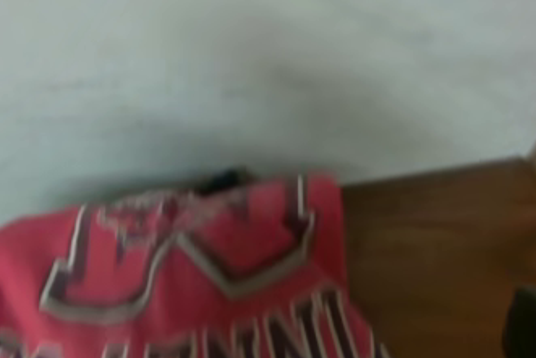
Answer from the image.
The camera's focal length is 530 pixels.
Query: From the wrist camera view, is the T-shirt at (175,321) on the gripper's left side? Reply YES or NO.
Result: YES.
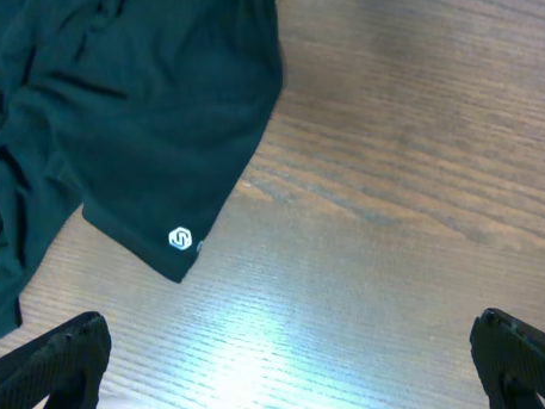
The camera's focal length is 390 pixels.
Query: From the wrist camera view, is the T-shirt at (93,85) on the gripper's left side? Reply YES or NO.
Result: YES.
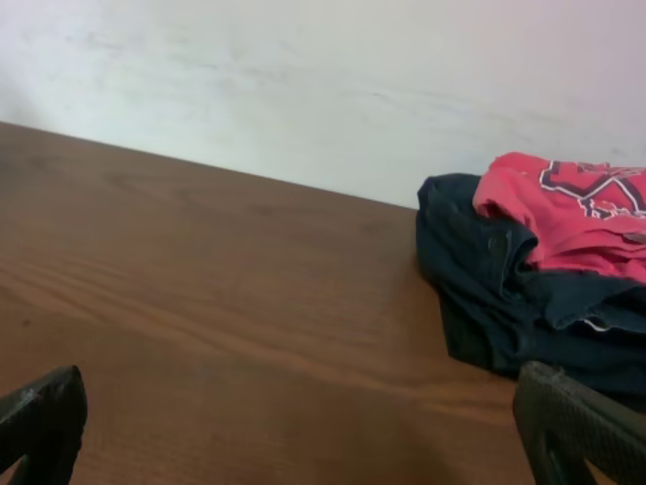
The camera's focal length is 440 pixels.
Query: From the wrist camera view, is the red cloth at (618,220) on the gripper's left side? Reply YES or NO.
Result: NO.
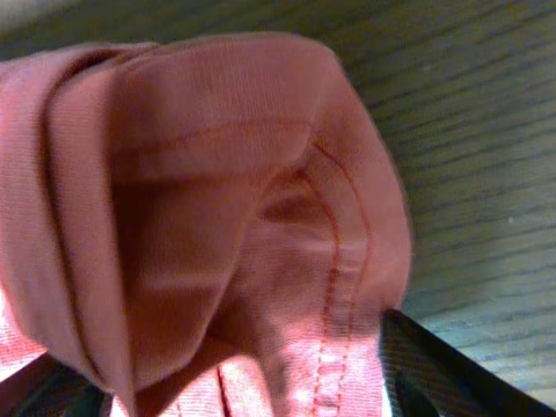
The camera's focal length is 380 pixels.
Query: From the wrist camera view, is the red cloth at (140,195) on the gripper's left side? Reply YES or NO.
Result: YES.
